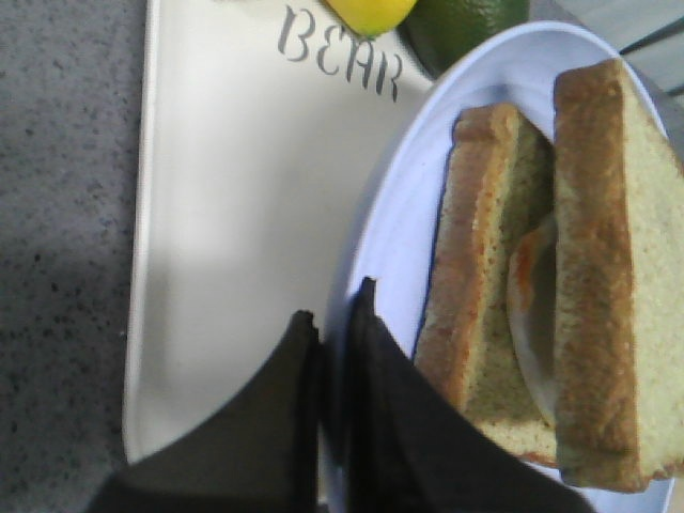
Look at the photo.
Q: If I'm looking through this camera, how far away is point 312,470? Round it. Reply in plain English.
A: The z-distance from the camera to point 312,470 is 10 cm.
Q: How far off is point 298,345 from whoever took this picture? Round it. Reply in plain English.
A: The distance between the lens and point 298,345 is 11 cm.
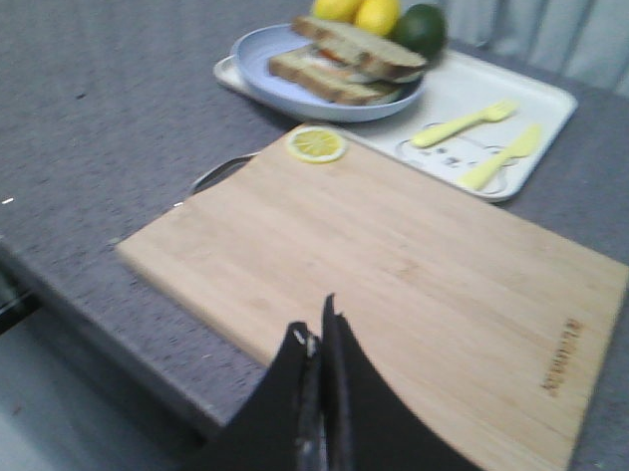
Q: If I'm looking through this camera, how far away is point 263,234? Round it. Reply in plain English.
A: The z-distance from the camera to point 263,234 is 39 cm.
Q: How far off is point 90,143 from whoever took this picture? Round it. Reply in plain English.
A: The distance between the lens and point 90,143 is 48 cm.
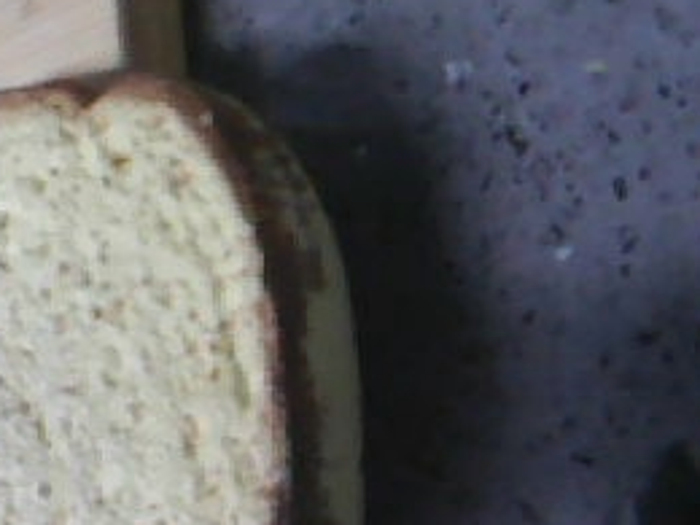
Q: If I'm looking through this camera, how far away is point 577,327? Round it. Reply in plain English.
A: The z-distance from the camera to point 577,327 is 18 cm.
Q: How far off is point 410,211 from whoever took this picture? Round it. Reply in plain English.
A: The distance between the lens and point 410,211 is 20 cm.
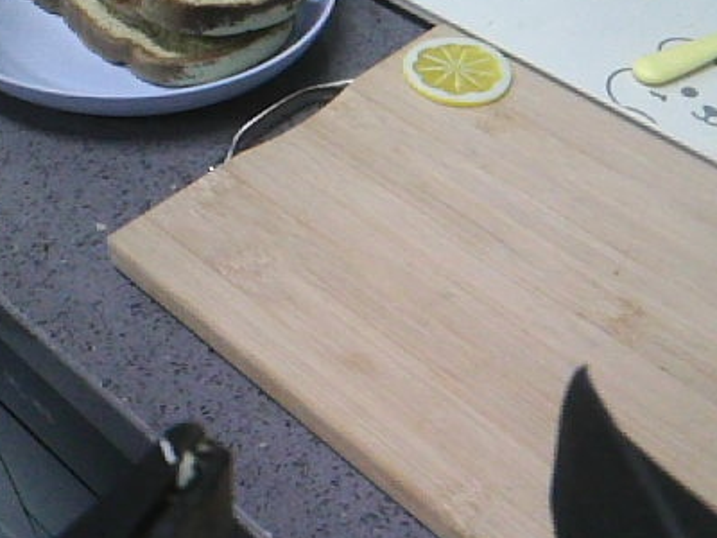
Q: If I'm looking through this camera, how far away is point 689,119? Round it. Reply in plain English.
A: The z-distance from the camera to point 689,119 is 48 cm.
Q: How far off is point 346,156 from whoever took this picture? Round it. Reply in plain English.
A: The distance between the lens and point 346,156 is 42 cm.
